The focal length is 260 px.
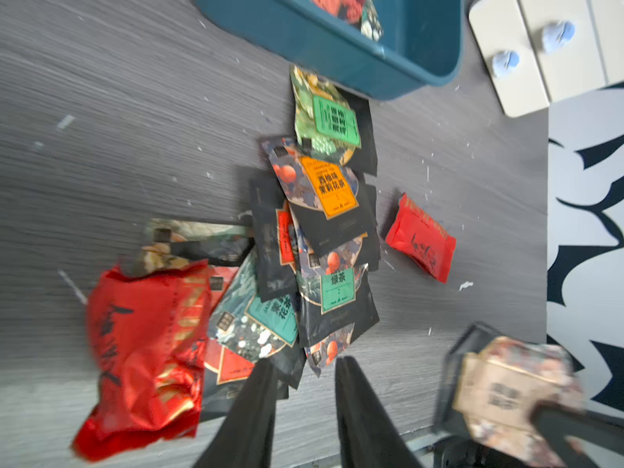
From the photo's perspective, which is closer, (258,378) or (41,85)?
(258,378)

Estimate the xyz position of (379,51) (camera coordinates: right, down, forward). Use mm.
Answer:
(46, -118, 180)

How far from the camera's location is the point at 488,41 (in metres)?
0.382

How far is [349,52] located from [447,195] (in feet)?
0.740

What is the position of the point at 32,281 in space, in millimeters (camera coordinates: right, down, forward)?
(-143, 23, 127)

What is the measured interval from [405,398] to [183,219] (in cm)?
27.7

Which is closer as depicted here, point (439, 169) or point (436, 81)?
point (436, 81)

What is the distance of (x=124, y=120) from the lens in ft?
0.491

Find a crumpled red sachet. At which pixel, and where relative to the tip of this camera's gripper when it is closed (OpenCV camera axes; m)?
[147, 344], offset (-0.071, 0.000, 0.022)

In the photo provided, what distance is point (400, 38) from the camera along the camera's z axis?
0.939 feet

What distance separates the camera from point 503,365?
6.63 inches

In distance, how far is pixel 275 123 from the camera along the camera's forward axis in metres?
0.207

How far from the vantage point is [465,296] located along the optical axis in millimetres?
360

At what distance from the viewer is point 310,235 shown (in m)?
0.183

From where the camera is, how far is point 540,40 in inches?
13.92

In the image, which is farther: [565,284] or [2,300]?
[565,284]

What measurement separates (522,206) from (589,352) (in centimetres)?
30.5

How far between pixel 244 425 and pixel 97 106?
0.571 feet
